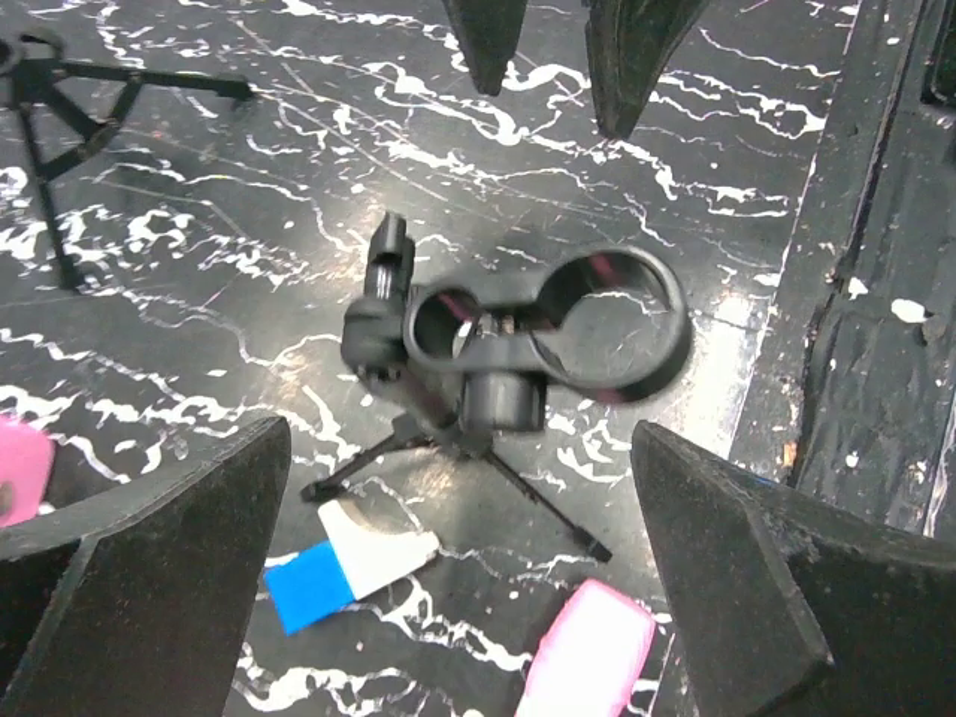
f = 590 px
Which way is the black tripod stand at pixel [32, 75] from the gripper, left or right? left
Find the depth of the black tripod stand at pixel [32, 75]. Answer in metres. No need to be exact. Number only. 0.32
